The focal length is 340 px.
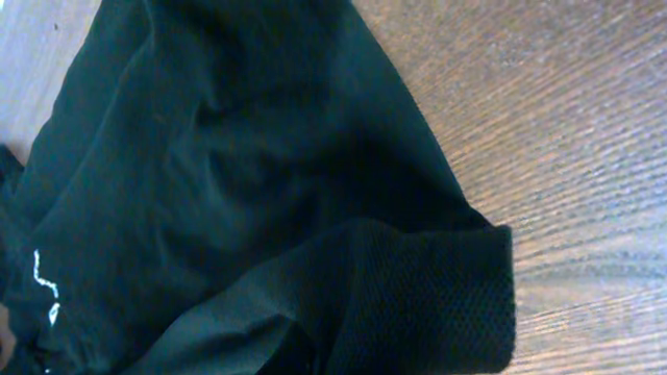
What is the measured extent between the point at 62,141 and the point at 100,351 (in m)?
0.196

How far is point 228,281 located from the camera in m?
0.216

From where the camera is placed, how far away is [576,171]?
11.8 centimetres

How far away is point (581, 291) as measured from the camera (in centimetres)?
12.3

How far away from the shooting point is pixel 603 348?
0.122m

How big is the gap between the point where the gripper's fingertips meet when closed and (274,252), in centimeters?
10.5

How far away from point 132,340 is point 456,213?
0.294 meters

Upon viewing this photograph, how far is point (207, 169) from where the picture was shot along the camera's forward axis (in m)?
0.202

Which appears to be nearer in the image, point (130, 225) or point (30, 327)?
point (130, 225)

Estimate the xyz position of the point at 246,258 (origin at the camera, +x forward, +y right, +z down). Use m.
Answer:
(0.205, -0.051, 0.044)

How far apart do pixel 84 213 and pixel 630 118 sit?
359 millimetres

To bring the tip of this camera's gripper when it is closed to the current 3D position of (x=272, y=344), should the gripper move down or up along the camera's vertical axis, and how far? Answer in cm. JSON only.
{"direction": "down", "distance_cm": 5.4}

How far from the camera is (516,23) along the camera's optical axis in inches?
4.74

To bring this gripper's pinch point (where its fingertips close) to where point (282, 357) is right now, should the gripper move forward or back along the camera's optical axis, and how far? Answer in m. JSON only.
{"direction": "back", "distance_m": 0.036}

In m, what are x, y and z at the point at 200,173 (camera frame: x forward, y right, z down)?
(0.210, -0.081, -0.008)

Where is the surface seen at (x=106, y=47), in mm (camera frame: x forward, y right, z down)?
(236, -158, -98)

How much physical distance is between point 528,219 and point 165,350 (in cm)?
27.1

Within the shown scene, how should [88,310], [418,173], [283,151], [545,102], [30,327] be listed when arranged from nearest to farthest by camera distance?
1. [545,102]
2. [418,173]
3. [283,151]
4. [88,310]
5. [30,327]

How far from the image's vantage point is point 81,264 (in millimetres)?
311

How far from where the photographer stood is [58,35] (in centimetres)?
28.3

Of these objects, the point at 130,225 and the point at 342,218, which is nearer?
the point at 342,218

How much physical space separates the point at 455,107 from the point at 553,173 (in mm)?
43

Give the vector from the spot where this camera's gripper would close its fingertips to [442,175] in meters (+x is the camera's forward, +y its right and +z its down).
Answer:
(0.046, 0.047, -0.039)

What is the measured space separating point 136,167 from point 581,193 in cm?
26.2

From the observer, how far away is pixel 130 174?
9.80 inches

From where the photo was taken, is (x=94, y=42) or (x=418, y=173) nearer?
(x=418, y=173)

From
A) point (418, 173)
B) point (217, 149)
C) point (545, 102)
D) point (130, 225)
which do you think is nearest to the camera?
point (545, 102)
